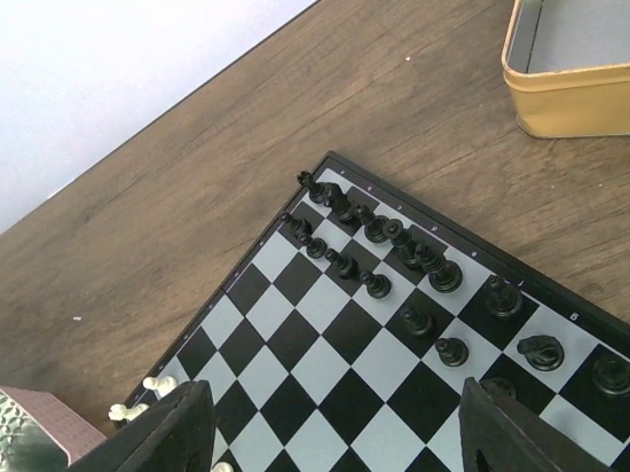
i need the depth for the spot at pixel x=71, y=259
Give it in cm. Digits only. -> 54.5
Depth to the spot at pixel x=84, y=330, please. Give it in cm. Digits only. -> 46.7
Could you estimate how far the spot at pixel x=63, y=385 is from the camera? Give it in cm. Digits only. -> 44.6
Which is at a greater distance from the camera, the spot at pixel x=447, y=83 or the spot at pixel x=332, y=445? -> spot at pixel x=447, y=83
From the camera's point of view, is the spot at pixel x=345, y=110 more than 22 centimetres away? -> yes
